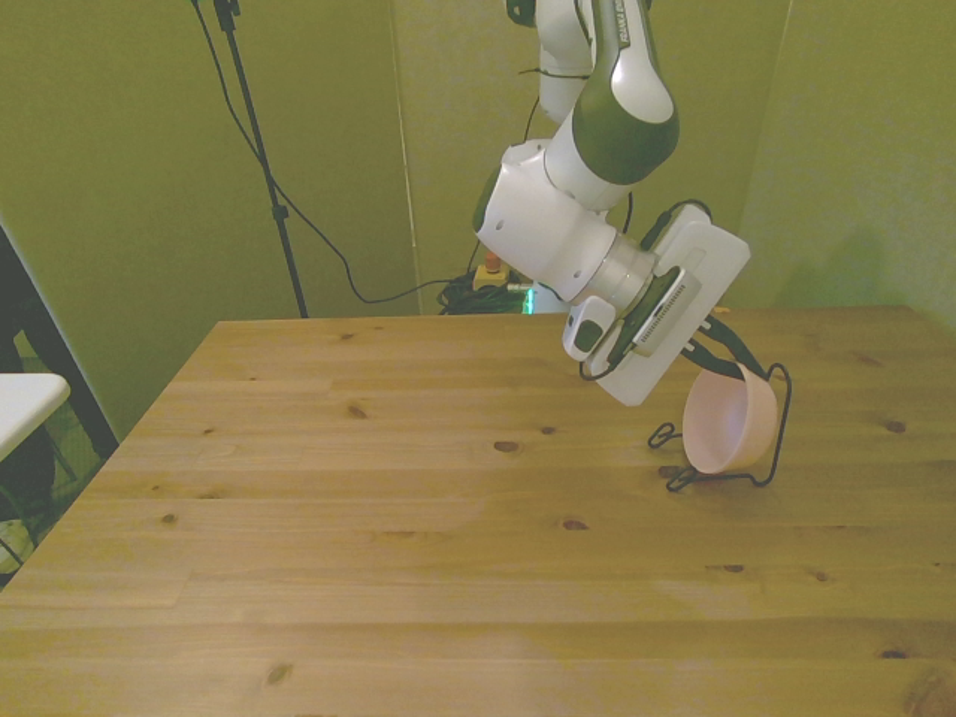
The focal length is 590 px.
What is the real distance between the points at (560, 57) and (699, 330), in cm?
36.4
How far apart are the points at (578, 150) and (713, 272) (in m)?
0.18
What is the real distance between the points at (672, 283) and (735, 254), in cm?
6.3
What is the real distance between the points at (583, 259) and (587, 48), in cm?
27.7
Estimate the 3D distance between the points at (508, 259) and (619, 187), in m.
0.12
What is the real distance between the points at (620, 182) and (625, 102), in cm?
7.2
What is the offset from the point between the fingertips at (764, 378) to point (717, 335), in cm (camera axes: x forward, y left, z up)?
-1.9, 5.6, 4.4
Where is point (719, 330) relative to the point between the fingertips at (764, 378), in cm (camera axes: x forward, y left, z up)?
-2.1, 5.5, 4.9
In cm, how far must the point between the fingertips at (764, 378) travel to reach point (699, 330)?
9.1
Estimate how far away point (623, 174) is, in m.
0.53
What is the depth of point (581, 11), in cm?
60.3
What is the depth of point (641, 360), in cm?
59.8
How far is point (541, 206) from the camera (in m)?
0.55
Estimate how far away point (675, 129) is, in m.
0.52
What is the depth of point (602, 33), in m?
0.55
